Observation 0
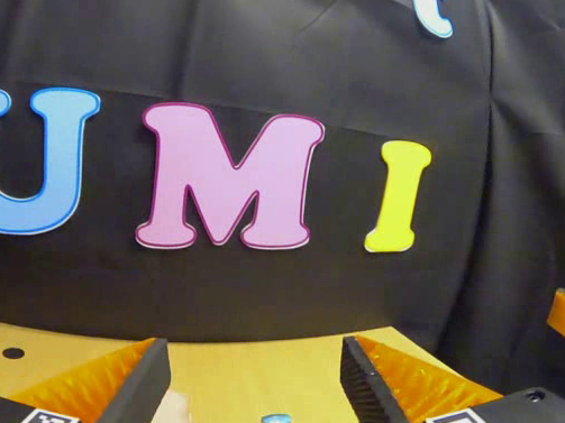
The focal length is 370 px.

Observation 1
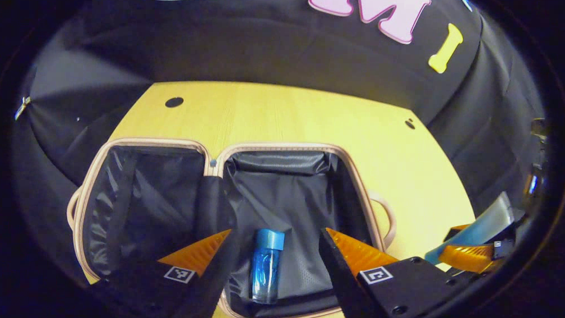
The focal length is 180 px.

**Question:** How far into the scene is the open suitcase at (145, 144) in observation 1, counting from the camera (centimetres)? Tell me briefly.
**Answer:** 24.9 cm or so.

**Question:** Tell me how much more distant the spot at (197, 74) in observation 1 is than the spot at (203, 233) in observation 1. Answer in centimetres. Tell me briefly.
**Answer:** 24.5 cm, approximately.

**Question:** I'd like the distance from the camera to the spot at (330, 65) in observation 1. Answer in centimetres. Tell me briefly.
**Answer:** It's roughly 44.4 cm from the lens.

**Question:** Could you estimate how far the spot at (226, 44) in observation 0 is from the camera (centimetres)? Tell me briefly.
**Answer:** The spot at (226, 44) in observation 0 sits about 61.6 cm away.

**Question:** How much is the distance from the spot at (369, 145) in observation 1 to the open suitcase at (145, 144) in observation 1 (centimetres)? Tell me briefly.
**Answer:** 51.8 cm or so.

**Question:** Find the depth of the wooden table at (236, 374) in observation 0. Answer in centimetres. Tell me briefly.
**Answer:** Looks like 71.8 cm.

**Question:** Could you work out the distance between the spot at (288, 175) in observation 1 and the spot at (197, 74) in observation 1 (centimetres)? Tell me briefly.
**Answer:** That's roughly 42.9 cm.

